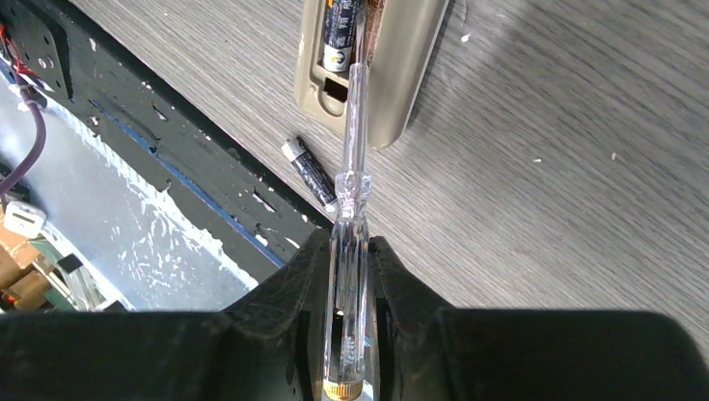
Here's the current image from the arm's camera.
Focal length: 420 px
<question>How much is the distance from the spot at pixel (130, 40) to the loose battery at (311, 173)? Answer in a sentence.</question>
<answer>The distance from the spot at pixel (130, 40) to the loose battery at (311, 173) is 15.3cm.</answer>
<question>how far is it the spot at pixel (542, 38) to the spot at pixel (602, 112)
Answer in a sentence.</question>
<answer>The distance separating the spot at pixel (542, 38) and the spot at pixel (602, 112) is roughly 2.9cm.</answer>
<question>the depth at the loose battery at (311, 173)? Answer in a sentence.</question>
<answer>The picture puts the loose battery at (311, 173) at a depth of 21.1cm.</answer>
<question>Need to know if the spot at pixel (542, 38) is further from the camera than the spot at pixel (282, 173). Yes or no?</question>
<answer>no</answer>
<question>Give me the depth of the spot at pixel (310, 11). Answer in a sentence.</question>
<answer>The spot at pixel (310, 11) sits 14.2cm from the camera.</answer>
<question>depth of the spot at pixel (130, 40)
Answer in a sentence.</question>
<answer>From the viewpoint of this photo, the spot at pixel (130, 40) is 25.8cm away.</answer>
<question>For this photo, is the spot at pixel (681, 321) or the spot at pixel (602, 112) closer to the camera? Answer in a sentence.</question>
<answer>Between the spot at pixel (681, 321) and the spot at pixel (602, 112), the one closer to the camera is the spot at pixel (602, 112).</answer>
